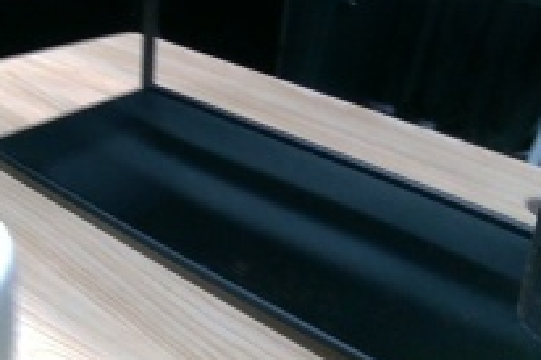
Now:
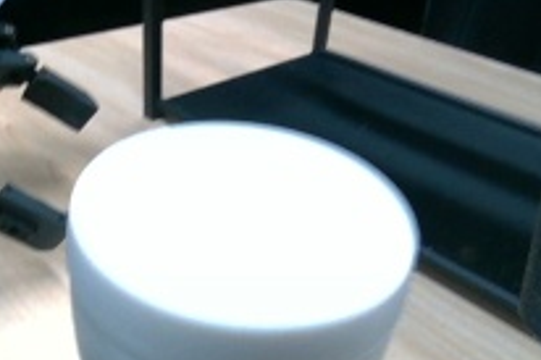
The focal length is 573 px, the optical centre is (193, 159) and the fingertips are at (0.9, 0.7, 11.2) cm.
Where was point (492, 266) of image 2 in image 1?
[259, 277]
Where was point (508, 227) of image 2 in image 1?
[284, 243]
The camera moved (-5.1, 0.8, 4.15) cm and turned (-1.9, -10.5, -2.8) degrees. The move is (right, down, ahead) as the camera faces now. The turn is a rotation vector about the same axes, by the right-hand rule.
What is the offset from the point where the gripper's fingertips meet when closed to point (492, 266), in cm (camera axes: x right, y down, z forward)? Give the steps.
Match in image 1: (259, 277)
Lens distortion: small
Corrected for the turn = (259, 277) rotated by (1.9, 10.5, 2.8) degrees = (362, 267)
Parallax in x = 362 - 492 = -130 px
Pixels from centre = 362 - 193 = 169 px
Depth = (focal length × move right - pixels from centre × move ahead) / parallax = (573 × (-5.1) - 169 × 4.15) / (-130) = (-2922.3 - 701.35) / (-130) = -3623.65 / (-130) = 27.9 cm
Right of the camera = (x - centre x) × depth / focal length = (492 - 193) × 27.9 / 573 = 14.6 cm
Down from the camera = (y - centre y) × depth / focal length = (266 - 159) × 27.9 / 573 = 5.2 cm
From the fingertips = (right, down, depth) - fingertips = (14.6, 5.2, 27.9) - (0.9, 0.7, 11.2) = (13.7, 4.5, 16.7) cm
Between the fingers? no
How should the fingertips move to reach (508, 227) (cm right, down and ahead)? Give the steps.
Match in image 1: (284, 243)
Lens distortion: small
Corrected for the turn = (284, 243) rotated by (1.9, 10.5, 2.8) degrees = (391, 234)
Parallax in x = 391 - 508 = -117 px
Pixels from centre = 391 - 193 = 198 px
Depth = (focal length × move right - pixels from centre × move ahead) / parallax = (573 × (-5.1) - 198 × 4.15) / (-117) = (-2922.3 - 821.7) / (-117) = -3744 / (-117) = 32.0 cm
Right of the camera = (x - centre x) × depth / focal length = (508 - 193) × 32.0 / 573 = 17.6 cm
Down from the camera = (y - centre y) × depth / focal length = (227 - 159) × 32.0 / 573 = 3.8 cm
From the fingertips = (right, down, depth) - fingertips = (17.6, 3.8, 32.0) - (0.9, 0.7, 11.2) = (16.7, 3.1, 20.8) cm
Between the fingers? no
